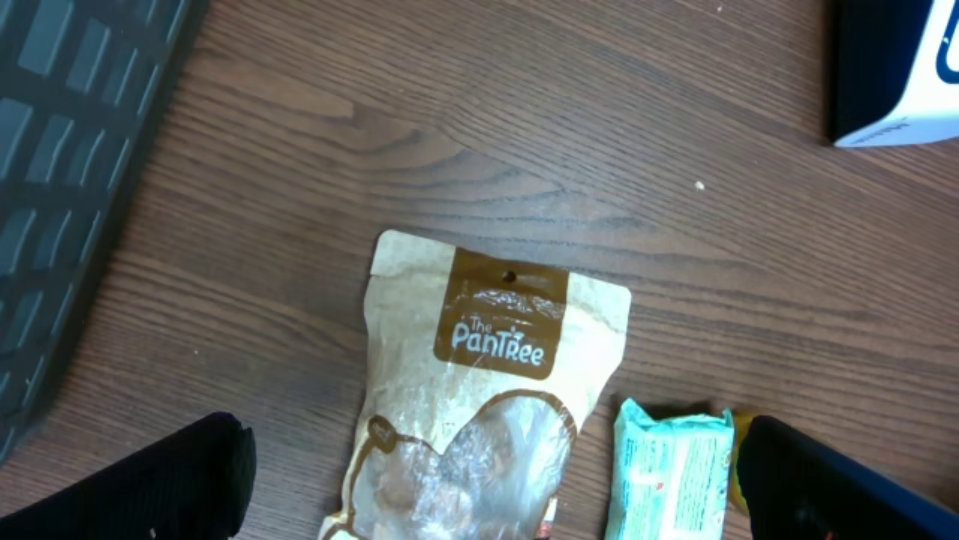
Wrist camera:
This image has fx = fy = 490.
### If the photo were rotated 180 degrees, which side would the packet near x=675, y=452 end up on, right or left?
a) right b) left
b

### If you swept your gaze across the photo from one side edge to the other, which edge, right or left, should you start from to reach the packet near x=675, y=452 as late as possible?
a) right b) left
b

